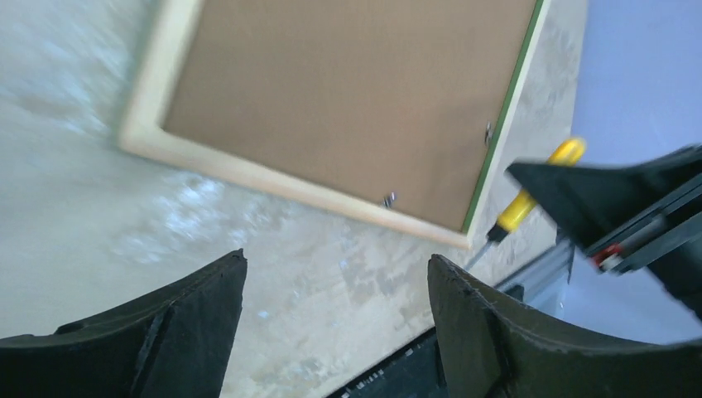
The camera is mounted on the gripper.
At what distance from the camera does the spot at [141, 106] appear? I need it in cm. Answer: about 17.1cm
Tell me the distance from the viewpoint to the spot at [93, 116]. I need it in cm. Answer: about 17.1cm
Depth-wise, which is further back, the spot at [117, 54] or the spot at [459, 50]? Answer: the spot at [459, 50]
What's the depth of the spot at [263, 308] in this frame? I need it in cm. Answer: about 25.8cm
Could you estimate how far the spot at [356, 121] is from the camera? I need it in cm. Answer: about 26.2cm
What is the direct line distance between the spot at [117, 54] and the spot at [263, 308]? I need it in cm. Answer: about 18.0cm
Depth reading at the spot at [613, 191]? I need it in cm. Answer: about 24.3cm
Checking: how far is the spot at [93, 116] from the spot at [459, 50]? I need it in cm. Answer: about 28.4cm
